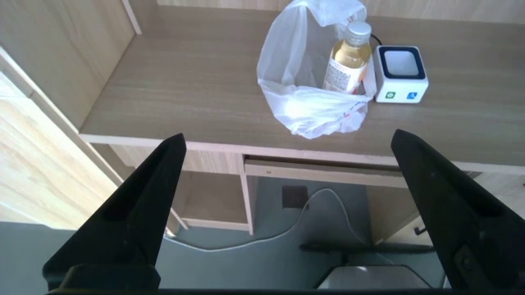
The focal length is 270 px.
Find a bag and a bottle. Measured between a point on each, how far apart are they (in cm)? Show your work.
Bag: pixel (317, 111), depth ~ 47.0 cm
Bottle: pixel (350, 53), depth ~ 44.3 cm
Difference in the image plane ~ 10.3 cm
Depth difference = 47.0 - 44.3 = 2.7 cm
Straight-line distance = sqrt(difference in the image plane**2 + depth difference**2) = sqrt(10.3**2 + 2.7**2) = 10.6 cm
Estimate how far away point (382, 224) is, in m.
1.004
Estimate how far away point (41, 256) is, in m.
1.102
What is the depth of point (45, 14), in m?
0.431
